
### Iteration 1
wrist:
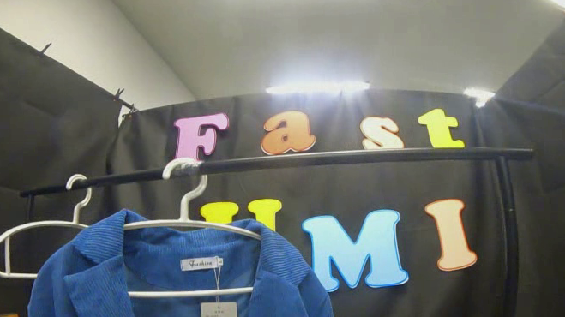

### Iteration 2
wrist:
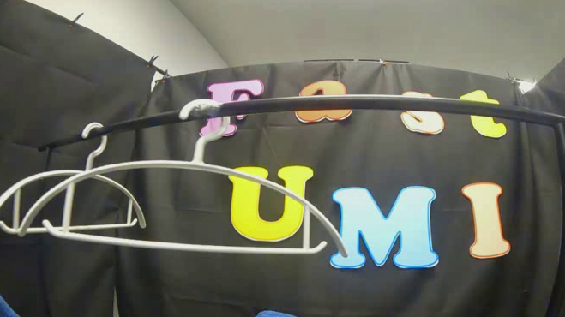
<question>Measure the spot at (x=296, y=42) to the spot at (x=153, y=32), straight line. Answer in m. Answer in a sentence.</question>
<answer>It's about 1.12 meters.</answer>
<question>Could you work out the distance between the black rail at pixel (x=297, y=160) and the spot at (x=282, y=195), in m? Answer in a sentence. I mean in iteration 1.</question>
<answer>They're about 0.72 meters apart.</answer>
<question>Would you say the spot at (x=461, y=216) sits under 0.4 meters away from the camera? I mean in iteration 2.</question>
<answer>no</answer>
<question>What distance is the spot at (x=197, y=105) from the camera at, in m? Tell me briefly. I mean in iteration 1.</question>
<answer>Depth: 1.36 meters.</answer>
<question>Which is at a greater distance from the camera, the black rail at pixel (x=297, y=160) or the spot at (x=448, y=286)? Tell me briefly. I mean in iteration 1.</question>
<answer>the spot at (x=448, y=286)</answer>
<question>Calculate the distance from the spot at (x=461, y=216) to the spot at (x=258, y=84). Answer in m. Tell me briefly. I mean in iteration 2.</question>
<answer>~0.88 meters</answer>
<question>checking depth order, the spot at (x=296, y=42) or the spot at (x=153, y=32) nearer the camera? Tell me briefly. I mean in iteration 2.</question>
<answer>The spot at (x=153, y=32), by the look of it.</answer>
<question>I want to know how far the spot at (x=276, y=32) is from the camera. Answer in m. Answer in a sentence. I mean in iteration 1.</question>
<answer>The spot at (x=276, y=32) sits about 1.89 meters away.</answer>
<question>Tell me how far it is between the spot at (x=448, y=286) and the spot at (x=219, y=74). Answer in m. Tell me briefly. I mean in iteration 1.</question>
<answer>~2.35 meters</answer>
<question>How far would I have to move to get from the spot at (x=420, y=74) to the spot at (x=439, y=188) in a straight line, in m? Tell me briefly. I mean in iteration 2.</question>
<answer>roughly 0.61 meters</answer>
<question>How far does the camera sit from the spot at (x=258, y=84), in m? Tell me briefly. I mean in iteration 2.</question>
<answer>1.02 meters from the camera.</answer>
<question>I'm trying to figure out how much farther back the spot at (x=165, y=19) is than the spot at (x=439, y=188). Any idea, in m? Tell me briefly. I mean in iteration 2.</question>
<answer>Approximately 0.82 meters.</answer>
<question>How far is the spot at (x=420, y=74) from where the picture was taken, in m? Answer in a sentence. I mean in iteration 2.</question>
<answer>It's about 1.06 meters away.</answer>
